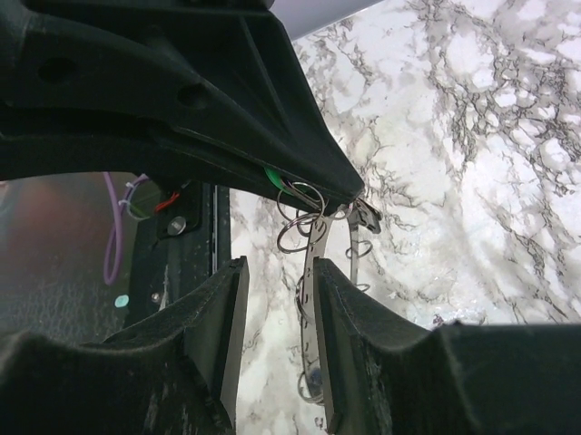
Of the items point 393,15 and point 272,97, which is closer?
point 272,97

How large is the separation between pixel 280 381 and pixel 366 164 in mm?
261

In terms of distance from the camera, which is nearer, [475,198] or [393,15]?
[475,198]

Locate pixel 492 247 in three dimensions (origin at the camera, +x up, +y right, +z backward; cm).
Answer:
(-2.6, 18.6, -33.0)

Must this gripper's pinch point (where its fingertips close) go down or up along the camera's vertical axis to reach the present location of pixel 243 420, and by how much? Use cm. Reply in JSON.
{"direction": "down", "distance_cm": 17.4}

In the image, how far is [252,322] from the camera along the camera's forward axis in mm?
388

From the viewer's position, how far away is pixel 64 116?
9.2 cm

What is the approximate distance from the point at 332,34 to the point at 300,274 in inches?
16.52

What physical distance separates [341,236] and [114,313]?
1.036ft

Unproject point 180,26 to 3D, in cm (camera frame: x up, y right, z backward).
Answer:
(5.5, -3.2, -10.1)

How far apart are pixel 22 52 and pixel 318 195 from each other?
0.10 metres

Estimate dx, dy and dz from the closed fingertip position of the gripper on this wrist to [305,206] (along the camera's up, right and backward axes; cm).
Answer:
(2.5, 1.1, 0.8)

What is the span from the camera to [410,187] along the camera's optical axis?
394 mm

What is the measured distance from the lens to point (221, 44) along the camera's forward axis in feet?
0.41

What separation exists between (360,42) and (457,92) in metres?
0.19

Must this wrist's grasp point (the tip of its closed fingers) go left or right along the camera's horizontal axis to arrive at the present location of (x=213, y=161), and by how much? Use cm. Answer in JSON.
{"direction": "left", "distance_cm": 2.1}

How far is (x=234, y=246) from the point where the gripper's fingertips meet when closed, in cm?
30.8

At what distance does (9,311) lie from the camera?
55.3cm

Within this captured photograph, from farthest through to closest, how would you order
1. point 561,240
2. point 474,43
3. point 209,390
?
point 474,43
point 561,240
point 209,390

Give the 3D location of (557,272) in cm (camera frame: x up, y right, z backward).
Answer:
(-4.5, 22.6, -30.0)

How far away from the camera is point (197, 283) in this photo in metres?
0.44

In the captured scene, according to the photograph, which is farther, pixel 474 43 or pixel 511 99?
pixel 474 43

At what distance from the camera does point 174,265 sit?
46.8cm

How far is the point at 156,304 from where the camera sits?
446 millimetres

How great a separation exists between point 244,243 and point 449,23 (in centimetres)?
42.0

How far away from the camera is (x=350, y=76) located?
1.706 ft

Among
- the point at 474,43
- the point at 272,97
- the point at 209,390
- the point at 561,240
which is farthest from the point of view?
the point at 474,43
